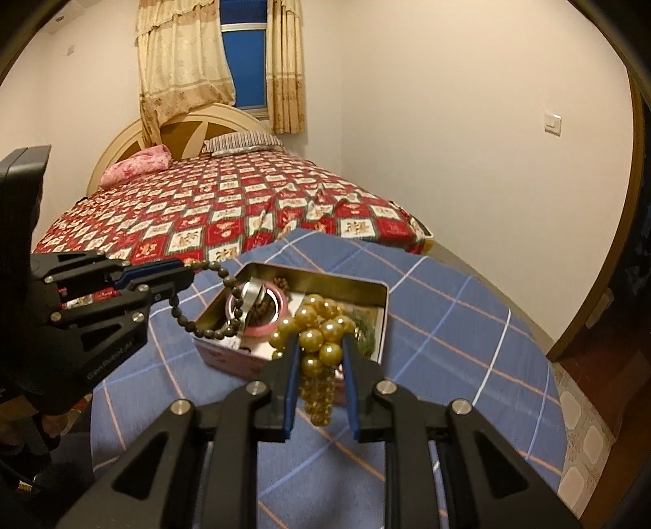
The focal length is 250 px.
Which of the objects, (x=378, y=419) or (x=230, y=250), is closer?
(x=378, y=419)

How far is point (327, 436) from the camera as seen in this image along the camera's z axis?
0.19m

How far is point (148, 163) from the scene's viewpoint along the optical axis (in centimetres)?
135.9

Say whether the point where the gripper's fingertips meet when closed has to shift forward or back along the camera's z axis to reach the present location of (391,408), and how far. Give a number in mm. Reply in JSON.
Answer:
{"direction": "back", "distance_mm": 63}

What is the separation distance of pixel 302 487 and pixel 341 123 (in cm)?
266.4

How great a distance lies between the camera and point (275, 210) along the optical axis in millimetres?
587

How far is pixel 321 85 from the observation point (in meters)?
1.87

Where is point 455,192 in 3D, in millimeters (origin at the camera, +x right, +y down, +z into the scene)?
(819, -504, 1253)

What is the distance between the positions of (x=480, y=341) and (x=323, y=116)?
245.9cm

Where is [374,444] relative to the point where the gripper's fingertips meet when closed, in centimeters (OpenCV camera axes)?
(5.0, 11.4, 5.4)

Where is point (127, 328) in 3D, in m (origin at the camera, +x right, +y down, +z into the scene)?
(-0.094, 0.025, 0.095)

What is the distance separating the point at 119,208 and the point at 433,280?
1140 mm

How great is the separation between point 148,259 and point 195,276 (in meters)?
0.17

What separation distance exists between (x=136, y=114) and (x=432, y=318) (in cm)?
242.9

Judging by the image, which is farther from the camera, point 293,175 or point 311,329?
point 293,175

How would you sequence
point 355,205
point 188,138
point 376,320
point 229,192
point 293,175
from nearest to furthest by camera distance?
point 376,320 → point 355,205 → point 229,192 → point 293,175 → point 188,138

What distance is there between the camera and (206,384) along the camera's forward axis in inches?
9.12

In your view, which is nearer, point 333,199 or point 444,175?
point 333,199

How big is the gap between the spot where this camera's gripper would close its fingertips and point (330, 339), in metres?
0.02

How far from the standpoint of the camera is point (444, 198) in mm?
1354

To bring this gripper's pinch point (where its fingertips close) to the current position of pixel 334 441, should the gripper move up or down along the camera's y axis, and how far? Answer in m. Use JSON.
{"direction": "down", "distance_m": 0.110}

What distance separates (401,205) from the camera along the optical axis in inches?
69.26

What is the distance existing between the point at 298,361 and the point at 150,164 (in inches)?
76.51

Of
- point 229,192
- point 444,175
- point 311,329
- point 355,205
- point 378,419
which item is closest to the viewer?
point 378,419

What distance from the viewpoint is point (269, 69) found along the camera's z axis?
1.59 m

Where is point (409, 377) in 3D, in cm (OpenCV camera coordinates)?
(9.9, 10.8, 24.1)

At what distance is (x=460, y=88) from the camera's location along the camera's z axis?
2.995ft
